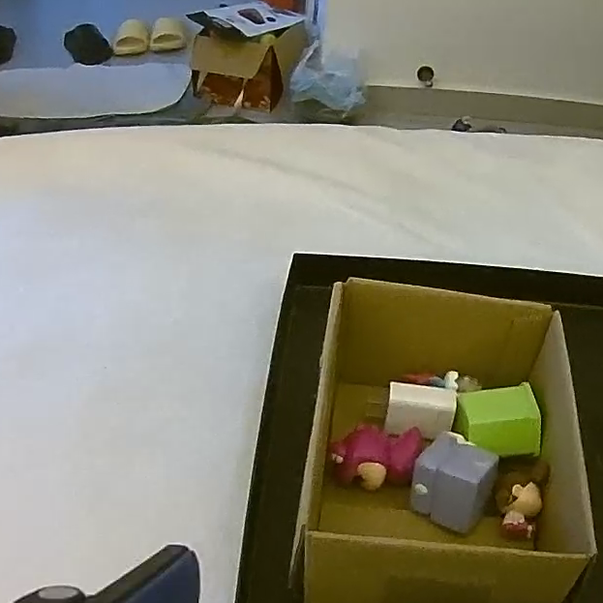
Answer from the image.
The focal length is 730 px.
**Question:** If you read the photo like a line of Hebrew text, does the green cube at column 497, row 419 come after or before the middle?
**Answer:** before

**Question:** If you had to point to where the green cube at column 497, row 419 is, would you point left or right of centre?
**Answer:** right

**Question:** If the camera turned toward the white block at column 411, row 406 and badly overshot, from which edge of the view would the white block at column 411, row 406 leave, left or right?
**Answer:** left

